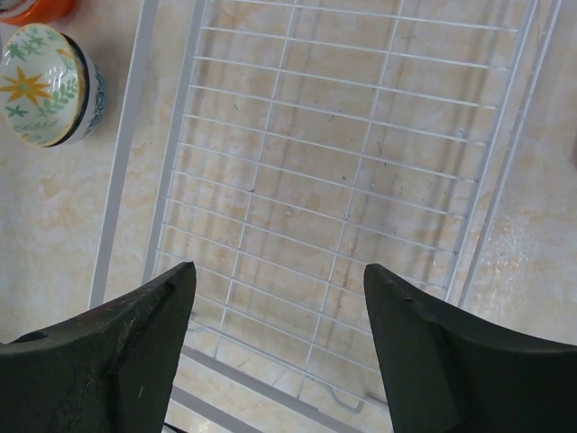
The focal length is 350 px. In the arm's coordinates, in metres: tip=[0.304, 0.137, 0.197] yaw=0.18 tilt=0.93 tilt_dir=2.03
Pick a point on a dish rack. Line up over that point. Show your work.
Dish rack: pixel (311, 169)
Where the gripper would land: (351, 243)
Gap right in the picture ≈ -0.038 m
Gap up in the picture ≈ 0.069 m
Picture right, in the arm's axes = (cos(yaw), sin(yaw)) = (cos(0.18), sin(0.18)) = (0.984, 0.179)
Picture up, in the arm's axes = (-sin(yaw), cos(yaw)) = (-0.179, 0.984)
Move = gap right × picture right + gap up × picture up = -0.038 × (0.984, 0.179) + 0.069 × (-0.179, 0.984) = (-0.050, 0.061) m
New position = tip + move = (0.304, 0.137) + (-0.050, 0.061) = (0.254, 0.198) m
Distance to move = √((-0.050)² + 0.061²) = 0.079 m
Lined up before moving (within 0.02 m)? 0.079 ≥ 0.02, so no
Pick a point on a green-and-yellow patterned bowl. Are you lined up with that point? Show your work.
Green-and-yellow patterned bowl: pixel (42, 83)
Where the gripper would land: (351, 243)
Gap right in the picture ≈ -0.345 m
Gap up in the picture ≈ 0.175 m
Picture right, in the arm's axes = (cos(yaw), sin(yaw)) = (cos(0.18), sin(0.18)) = (0.984, 0.179)
Picture up, in the arm's axes = (-sin(yaw), cos(yaw)) = (-0.179, 0.984)
Move = gap right × picture right + gap up × picture up = -0.345 × (0.984, 0.179) + 0.175 × (-0.179, 0.984) = (-0.371, 0.110) m
New position = tip + move = (0.304, 0.137) + (-0.371, 0.110) = (-0.067, 0.247) m
Distance to move = √((-0.371)² + 0.110²) = 0.387 m
Lined up (within 0.02 m)? 0.387 ≥ 0.02, so no
